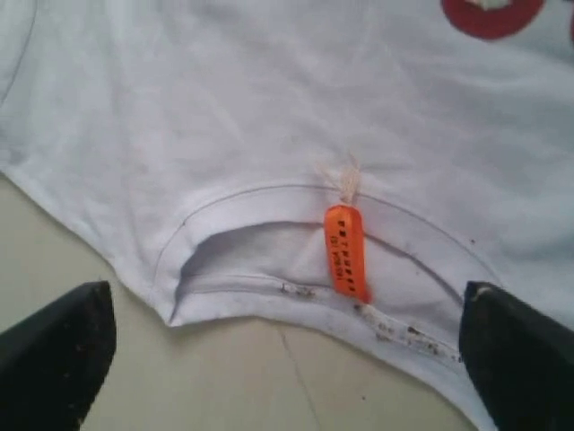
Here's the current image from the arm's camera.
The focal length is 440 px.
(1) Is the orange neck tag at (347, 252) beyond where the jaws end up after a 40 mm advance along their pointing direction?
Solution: yes
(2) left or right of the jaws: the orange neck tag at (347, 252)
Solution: right
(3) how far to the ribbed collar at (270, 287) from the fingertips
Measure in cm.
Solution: 12.0
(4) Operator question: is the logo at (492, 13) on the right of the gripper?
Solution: yes
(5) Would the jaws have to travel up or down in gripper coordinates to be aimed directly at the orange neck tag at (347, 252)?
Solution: down
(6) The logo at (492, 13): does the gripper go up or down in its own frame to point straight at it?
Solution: up
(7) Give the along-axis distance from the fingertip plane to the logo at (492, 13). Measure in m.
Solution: 0.094
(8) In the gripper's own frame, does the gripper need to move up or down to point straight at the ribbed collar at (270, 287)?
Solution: down
